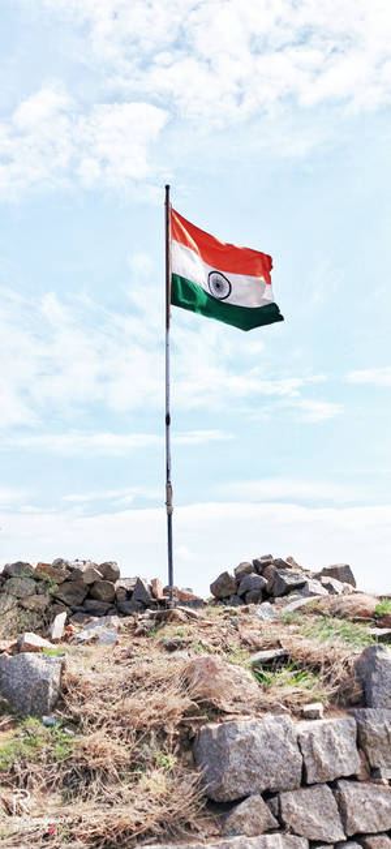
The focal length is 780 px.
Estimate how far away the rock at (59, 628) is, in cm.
864.5
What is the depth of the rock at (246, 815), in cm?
524.2
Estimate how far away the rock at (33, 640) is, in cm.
687.5
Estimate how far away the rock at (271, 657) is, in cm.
664.5
